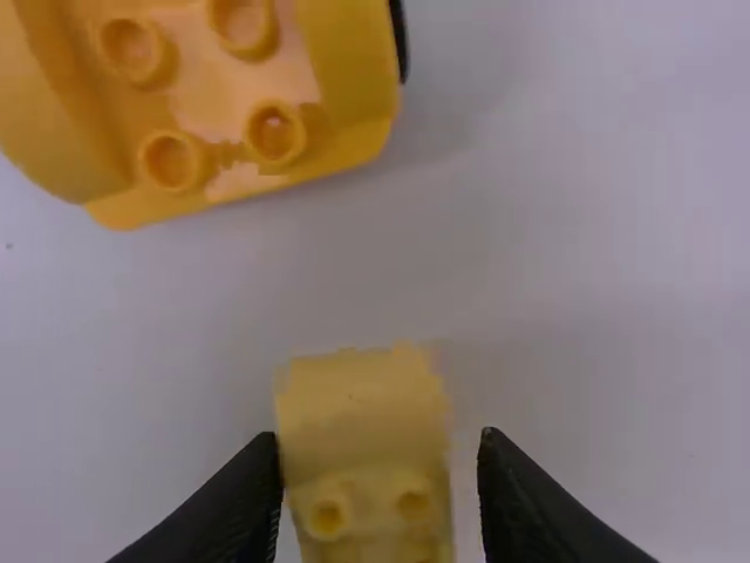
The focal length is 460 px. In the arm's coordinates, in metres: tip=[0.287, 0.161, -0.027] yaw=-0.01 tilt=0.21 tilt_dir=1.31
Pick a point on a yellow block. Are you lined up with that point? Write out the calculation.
Yellow block: at (366, 424)
Spot straight below the gripper: (379, 455)
Gap right in the picture ≈ -0.003 m
Gap up in the picture ≈ 0.014 m
Picture right, in the arm's axes = (cos(yaw), sin(yaw)) = (cos(-0.01), sin(-0.01)) = (1.000, -0.010)
Picture up, in the arm's axes = (-sin(yaw), cos(yaw)) = (0.010, 1.000)
Move = gap right * picture right + gap up * picture up = -0.003 * (1.000, -0.010) + 0.014 * (0.010, 1.000) = (-0.003, 0.014) m
New position = tip + move = (0.287, 0.161) + (-0.003, 0.014) = (0.284, 0.175) m
Distance to move = sqrt((-0.003)^2 + 0.014^2) = 0.014 m
Lined up (within 0.02 m)? 0.014 < 0.02, so yes
